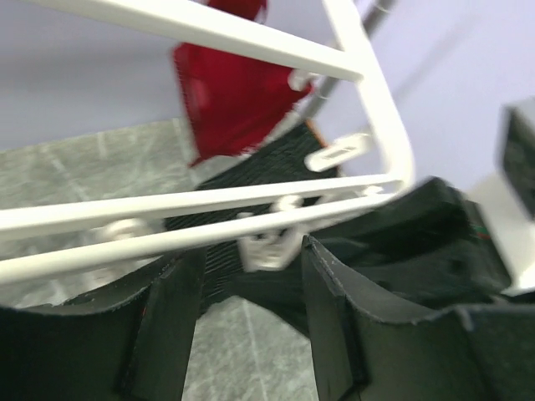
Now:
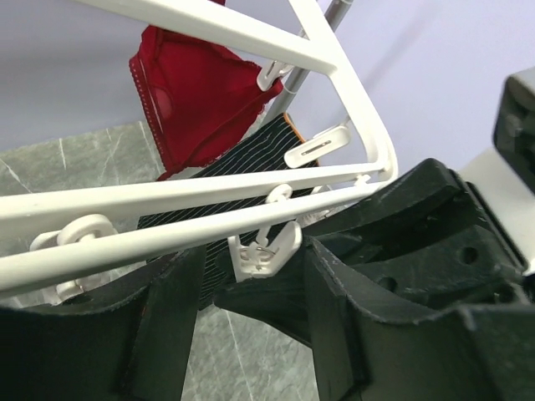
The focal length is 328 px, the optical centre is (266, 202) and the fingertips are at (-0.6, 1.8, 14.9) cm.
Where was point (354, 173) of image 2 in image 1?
[365, 184]
